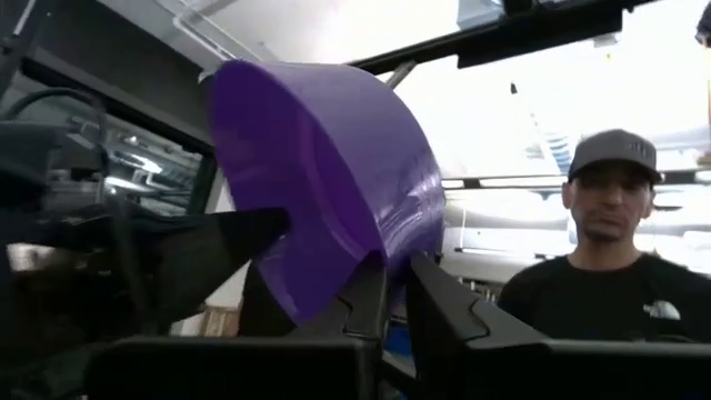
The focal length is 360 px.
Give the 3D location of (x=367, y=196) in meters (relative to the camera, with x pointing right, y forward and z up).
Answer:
(0.002, 0.094, 0.002)

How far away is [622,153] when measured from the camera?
72.0 centimetres

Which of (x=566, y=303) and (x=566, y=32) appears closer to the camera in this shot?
(x=566, y=32)

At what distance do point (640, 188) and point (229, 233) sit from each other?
0.832 meters

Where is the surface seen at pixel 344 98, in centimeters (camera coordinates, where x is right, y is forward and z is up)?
(-0.4, 10.4, 3.1)

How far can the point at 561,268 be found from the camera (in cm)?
80.6

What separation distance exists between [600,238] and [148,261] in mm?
850

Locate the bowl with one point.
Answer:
[334,179]

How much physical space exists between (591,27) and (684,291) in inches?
20.41

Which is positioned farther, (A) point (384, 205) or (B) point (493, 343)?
(A) point (384, 205)

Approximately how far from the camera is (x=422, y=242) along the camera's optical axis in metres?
0.108

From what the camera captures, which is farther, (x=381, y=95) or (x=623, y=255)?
(x=623, y=255)

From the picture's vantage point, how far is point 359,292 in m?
0.076

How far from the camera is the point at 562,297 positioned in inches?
29.93

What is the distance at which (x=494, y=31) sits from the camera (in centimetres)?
64.9

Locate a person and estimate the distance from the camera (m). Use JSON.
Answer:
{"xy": [611, 223], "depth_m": 0.728}

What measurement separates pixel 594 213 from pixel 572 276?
14.3cm

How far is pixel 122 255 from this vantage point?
14.3 centimetres

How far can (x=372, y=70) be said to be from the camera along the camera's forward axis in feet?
2.740
